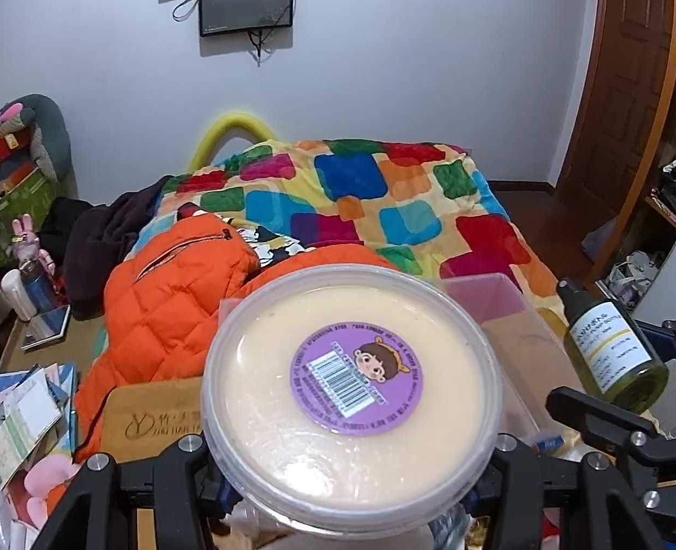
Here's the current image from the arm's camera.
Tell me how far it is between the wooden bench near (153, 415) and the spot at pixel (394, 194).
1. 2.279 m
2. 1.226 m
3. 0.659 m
3
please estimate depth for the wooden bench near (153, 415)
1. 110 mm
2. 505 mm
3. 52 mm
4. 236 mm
4
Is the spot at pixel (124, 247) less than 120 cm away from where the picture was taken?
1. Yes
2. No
1
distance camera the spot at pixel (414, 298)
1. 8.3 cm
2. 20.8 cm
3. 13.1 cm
1
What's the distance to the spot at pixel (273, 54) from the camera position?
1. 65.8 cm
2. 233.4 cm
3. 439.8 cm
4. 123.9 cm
4
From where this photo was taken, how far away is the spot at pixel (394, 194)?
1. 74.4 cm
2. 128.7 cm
1
